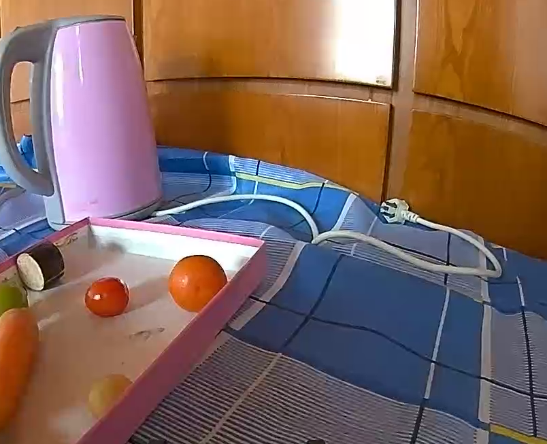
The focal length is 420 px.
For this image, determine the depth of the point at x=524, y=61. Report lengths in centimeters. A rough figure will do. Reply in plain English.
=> I'd say 41 cm.
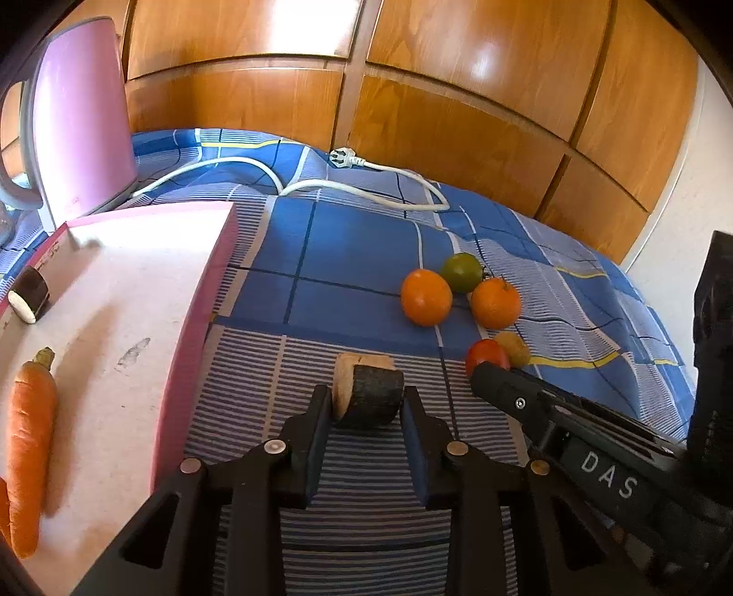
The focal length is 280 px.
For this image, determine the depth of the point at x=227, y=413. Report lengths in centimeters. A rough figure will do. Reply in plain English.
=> I'd say 11 cm.
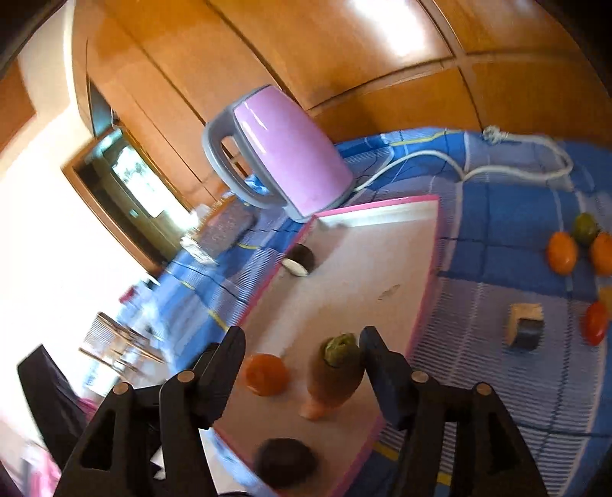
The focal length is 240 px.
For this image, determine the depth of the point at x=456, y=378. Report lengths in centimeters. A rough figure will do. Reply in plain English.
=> I'd say 12 cm.
